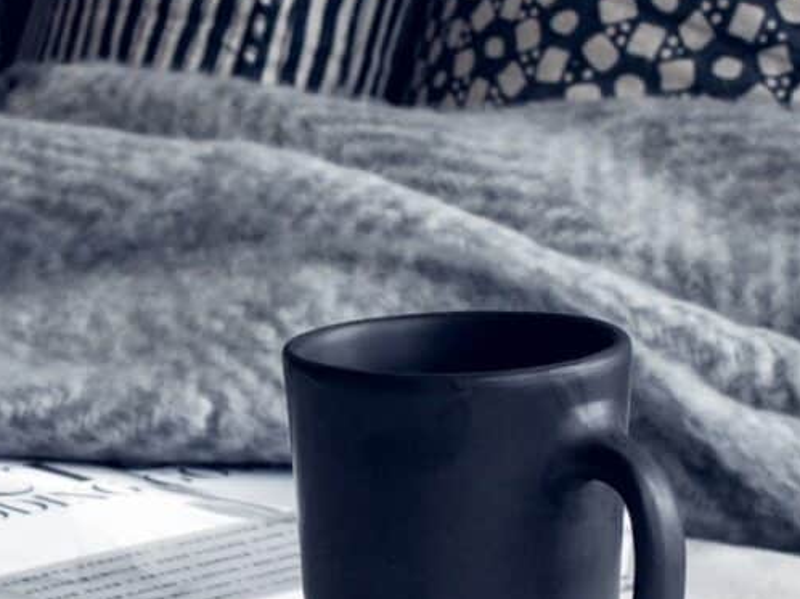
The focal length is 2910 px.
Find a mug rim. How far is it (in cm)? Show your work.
Position in the image: (461, 376)
Edges: (285, 349), (630, 342)
Span in pixels = sqrt((630 - 285)**2 + (349 - 342)**2) = 345 px
Real span ~ 8.3 cm
Distance = focal length * real span / span in pixels = 2910 * 8.3 / 345 = 70.0 cm
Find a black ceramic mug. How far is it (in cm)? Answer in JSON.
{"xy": [474, 540], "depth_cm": 69.0}
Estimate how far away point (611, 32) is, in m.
1.17
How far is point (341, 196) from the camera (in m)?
0.99
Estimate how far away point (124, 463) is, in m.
0.99
